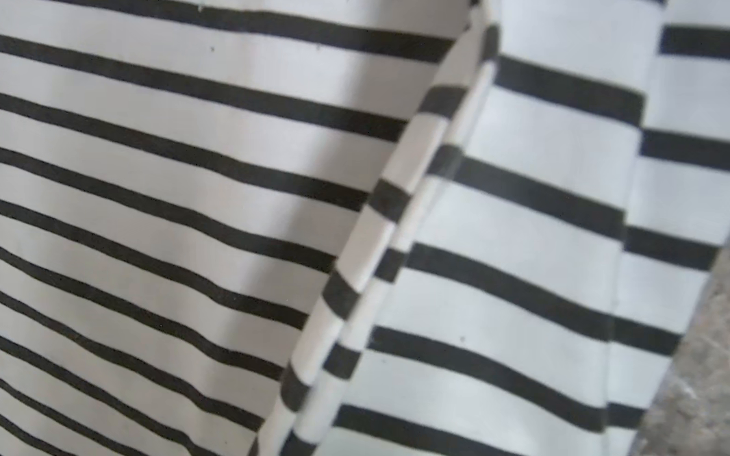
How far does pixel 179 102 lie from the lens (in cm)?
12.5

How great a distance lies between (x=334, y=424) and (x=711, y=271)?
91 millimetres

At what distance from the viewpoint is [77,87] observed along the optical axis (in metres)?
0.13

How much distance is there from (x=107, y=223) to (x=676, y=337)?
6.09 inches

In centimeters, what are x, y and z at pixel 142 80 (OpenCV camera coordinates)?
(-6.6, -4.1, 12.6)

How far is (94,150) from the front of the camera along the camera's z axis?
0.13 m

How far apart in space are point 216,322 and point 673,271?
0.11 metres

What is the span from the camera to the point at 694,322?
4.73 inches

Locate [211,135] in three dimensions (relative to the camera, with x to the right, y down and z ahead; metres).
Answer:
(-0.044, -0.025, 0.125)

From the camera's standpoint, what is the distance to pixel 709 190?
0.362 feet

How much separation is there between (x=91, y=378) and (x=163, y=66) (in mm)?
110

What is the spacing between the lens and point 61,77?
132 millimetres

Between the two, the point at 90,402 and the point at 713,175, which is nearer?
the point at 713,175

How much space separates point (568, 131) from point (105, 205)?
0.13 m

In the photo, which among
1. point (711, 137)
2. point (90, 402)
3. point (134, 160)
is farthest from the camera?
point (90, 402)

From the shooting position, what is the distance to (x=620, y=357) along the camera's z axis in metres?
0.12

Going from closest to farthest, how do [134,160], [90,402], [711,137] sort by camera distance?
[711,137], [134,160], [90,402]

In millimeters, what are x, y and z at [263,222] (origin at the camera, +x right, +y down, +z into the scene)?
(-29, -1, 127)

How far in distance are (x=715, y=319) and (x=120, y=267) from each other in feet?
0.51

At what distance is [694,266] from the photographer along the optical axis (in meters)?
0.12

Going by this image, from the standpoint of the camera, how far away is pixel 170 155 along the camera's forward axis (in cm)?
12.9

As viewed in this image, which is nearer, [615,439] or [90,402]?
[615,439]

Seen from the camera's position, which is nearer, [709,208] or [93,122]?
[709,208]
